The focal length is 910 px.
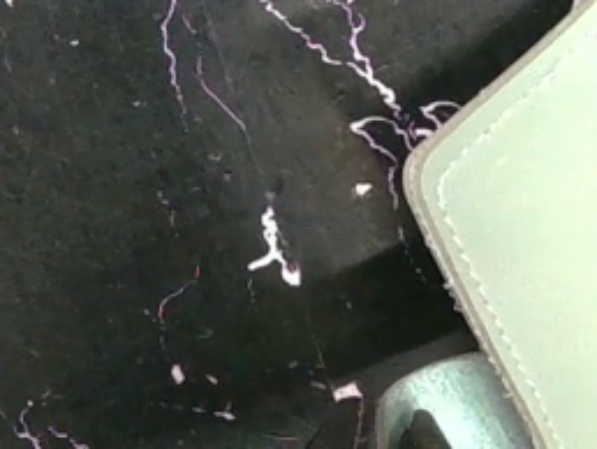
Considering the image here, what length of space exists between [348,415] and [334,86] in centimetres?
5.9

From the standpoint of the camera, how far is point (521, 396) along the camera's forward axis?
0.131 meters

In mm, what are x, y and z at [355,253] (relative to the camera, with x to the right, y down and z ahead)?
(11, 6, 172)

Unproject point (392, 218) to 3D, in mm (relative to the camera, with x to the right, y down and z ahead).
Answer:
(18, -1, 171)

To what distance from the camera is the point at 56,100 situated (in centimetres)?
15.9

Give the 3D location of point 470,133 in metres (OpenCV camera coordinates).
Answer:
(0.023, -0.012, 0.123)

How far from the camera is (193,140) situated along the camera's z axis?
16.3 centimetres

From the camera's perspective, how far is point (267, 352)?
0.583 ft

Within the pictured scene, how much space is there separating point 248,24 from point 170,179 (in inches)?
1.19

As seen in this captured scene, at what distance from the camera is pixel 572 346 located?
134mm

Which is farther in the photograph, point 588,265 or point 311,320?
point 311,320

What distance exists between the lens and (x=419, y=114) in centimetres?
16.5

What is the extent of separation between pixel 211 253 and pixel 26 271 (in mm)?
33

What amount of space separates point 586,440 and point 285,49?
82 mm

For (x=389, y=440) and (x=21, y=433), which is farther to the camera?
(x=21, y=433)

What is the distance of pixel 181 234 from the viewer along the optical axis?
0.169 m

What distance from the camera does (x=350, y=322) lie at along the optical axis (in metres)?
0.177

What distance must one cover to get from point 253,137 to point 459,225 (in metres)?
0.053

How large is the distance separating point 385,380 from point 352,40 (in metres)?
0.067

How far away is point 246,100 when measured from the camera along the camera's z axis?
0.162 meters
